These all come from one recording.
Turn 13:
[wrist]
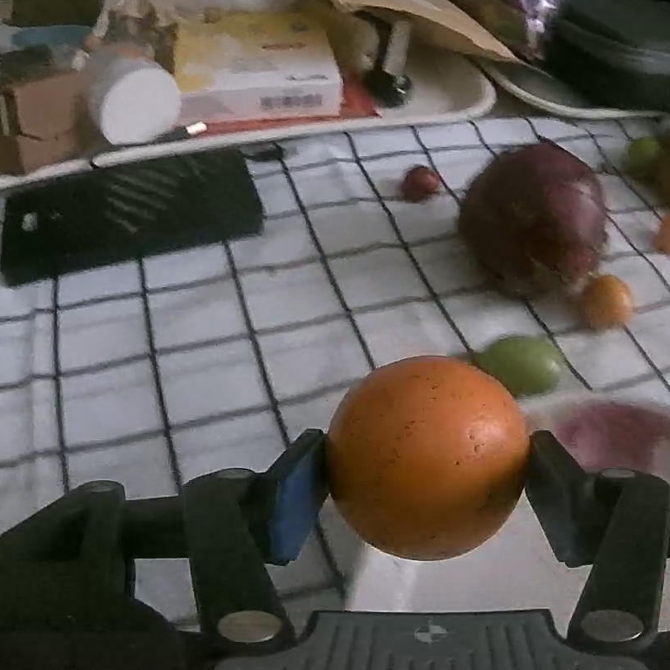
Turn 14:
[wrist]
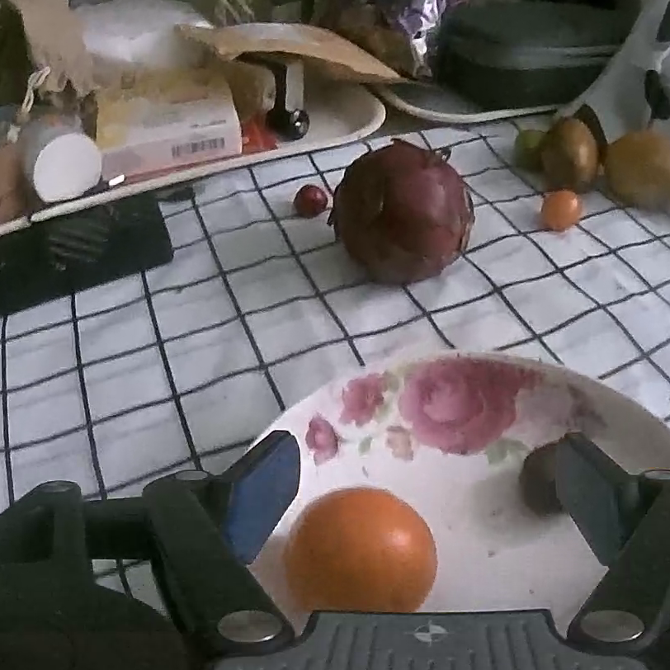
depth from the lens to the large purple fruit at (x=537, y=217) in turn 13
27.3 cm

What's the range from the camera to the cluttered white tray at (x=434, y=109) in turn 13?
43.2 cm

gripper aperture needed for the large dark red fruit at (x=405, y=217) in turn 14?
7.4 cm

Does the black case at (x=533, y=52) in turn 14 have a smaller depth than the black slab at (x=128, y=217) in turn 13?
no

